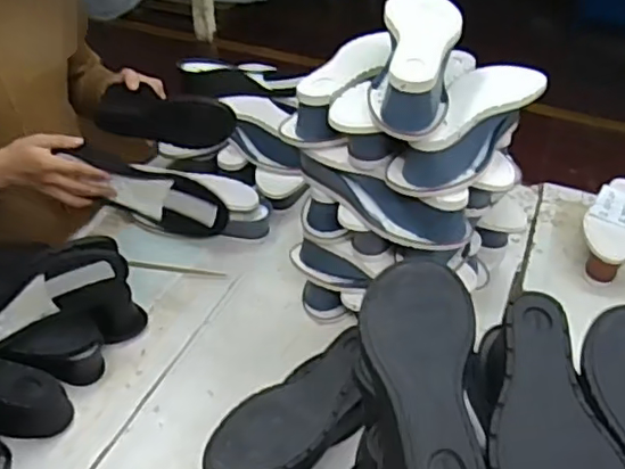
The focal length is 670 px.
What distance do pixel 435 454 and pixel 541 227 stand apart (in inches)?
33.61

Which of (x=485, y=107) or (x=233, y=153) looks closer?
(x=485, y=107)

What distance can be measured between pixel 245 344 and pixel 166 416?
14.5 cm

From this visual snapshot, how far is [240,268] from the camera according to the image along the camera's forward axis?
3.505ft

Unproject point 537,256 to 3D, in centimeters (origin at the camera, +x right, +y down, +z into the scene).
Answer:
(39.7, 3.9, 114.7)

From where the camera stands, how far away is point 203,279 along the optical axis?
3.453 ft

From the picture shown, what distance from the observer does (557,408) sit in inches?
18.57

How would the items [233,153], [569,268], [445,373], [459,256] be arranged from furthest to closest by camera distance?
1. [233,153]
2. [569,268]
3. [459,256]
4. [445,373]

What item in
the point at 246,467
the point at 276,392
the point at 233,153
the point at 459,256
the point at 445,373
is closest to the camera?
the point at 445,373

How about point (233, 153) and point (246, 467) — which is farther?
point (233, 153)

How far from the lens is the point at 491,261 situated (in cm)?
100.7

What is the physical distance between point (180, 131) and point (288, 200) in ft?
0.817

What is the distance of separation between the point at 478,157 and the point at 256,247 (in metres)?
0.439

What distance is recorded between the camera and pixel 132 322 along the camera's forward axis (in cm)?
97.1

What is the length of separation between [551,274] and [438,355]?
0.682 m

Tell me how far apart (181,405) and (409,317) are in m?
0.459

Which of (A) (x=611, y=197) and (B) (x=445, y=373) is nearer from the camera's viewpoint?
(B) (x=445, y=373)

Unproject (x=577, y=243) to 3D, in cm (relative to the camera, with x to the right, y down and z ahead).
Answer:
(46.8, 1.5, 114.2)

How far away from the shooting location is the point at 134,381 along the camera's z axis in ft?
3.001

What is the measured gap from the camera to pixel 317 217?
931 mm

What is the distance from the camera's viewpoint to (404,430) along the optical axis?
0.454m

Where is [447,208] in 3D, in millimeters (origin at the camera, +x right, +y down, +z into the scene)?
(160, -30, 777)

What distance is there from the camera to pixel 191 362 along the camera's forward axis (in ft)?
3.075
